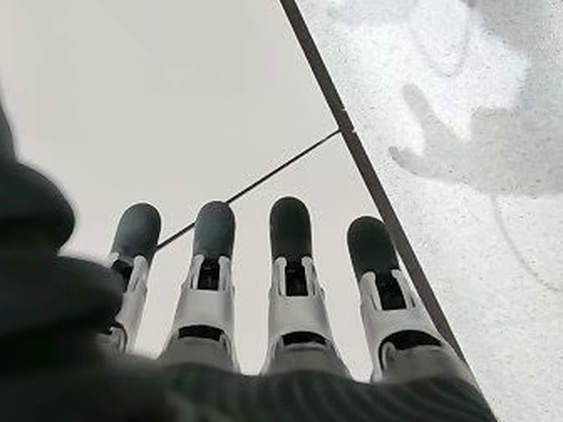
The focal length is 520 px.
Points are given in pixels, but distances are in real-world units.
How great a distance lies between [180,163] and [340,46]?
13.96 inches

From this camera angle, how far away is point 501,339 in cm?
70.7

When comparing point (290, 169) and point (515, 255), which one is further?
point (515, 255)

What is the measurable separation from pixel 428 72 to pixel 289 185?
26.0cm

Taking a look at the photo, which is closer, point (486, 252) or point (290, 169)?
point (290, 169)

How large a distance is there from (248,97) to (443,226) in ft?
1.120

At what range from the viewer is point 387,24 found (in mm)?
597

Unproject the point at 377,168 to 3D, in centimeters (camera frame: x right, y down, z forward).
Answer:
(12.2, -5.6, 67.5)

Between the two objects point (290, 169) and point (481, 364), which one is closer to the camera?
point (290, 169)

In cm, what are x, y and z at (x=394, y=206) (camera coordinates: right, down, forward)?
(14.2, -0.9, 68.7)

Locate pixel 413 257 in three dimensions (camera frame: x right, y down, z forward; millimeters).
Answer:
(164, 53, 704)

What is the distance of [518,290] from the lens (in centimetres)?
67.5

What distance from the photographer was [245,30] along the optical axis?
468 mm

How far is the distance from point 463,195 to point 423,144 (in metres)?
0.074

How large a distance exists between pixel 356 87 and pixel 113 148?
0.405 meters

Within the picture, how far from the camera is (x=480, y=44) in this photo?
0.578m

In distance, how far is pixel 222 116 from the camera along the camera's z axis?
1.321 ft

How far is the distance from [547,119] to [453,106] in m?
0.092

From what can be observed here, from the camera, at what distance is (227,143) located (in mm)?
401

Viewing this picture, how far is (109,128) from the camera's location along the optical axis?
0.306m

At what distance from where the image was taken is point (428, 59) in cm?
60.2
